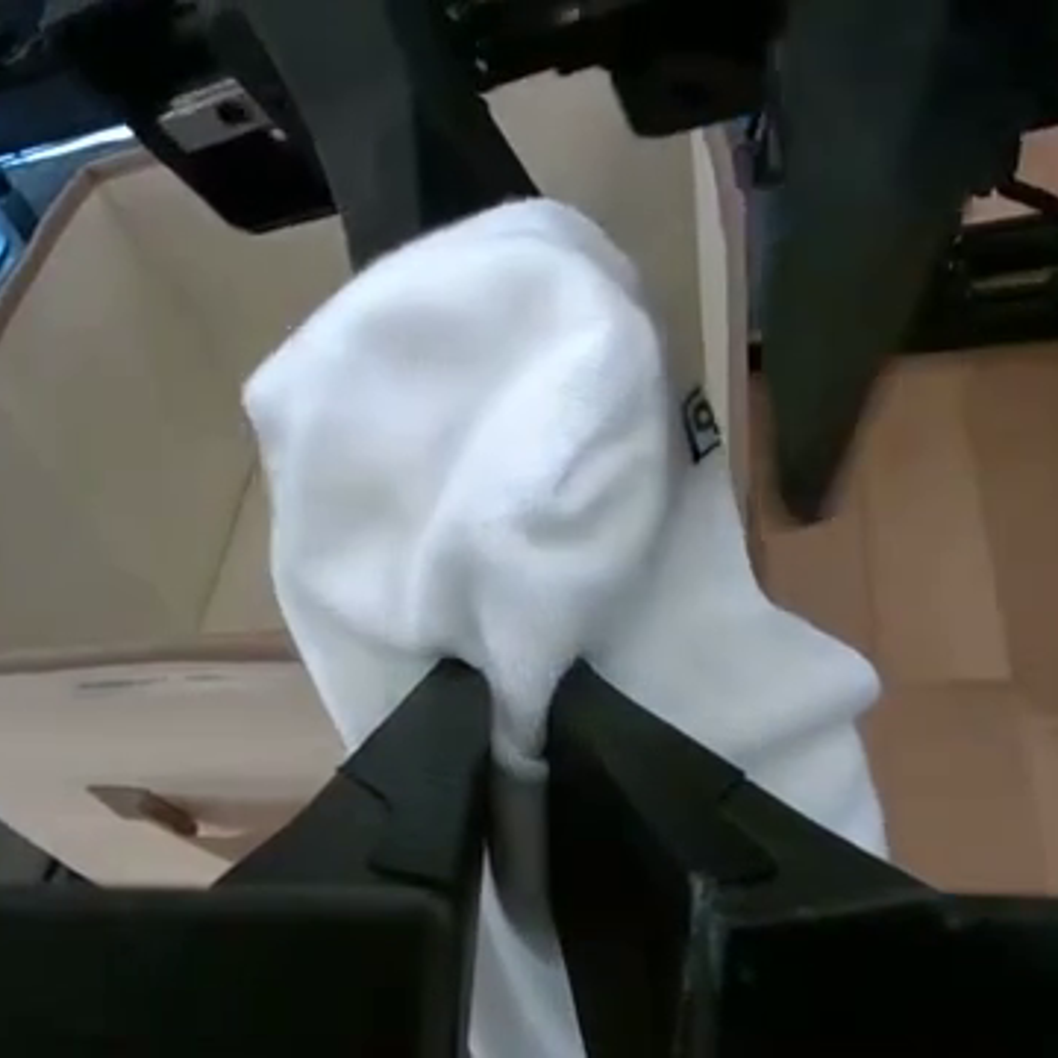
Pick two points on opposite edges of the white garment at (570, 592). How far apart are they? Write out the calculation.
Physical size ≈ 5.5 cm
Edge pixels: (339, 730), (733, 497)
Size in pixels = √((733 − 339)² + (730 − 497)²) = 458 px
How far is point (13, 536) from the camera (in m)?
0.388
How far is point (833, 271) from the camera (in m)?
0.081
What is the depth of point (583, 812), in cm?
8.0
